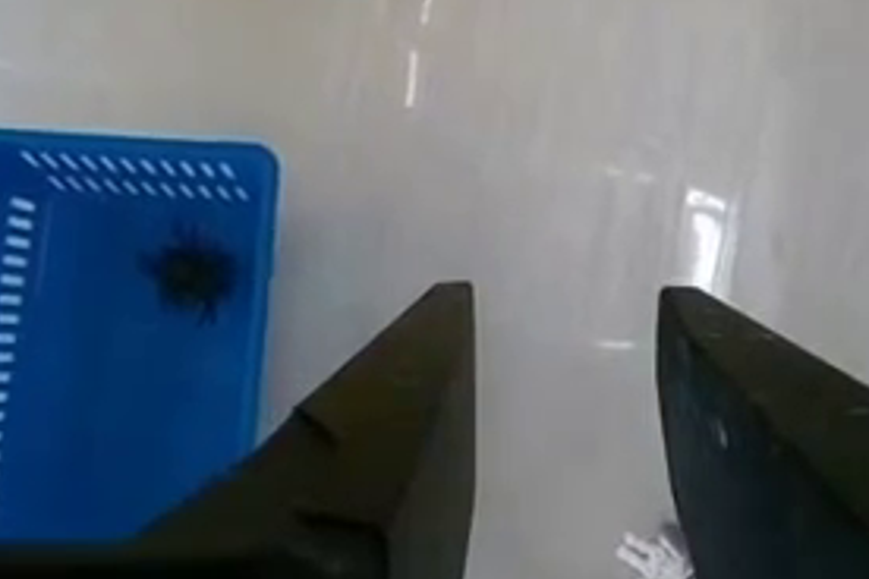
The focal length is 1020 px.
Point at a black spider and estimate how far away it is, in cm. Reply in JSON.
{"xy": [193, 269], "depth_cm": 38.5}
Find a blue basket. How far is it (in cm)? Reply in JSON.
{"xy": [80, 398], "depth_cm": 37.8}
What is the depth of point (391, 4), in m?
0.41
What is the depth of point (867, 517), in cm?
6.2
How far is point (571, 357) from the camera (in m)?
0.38
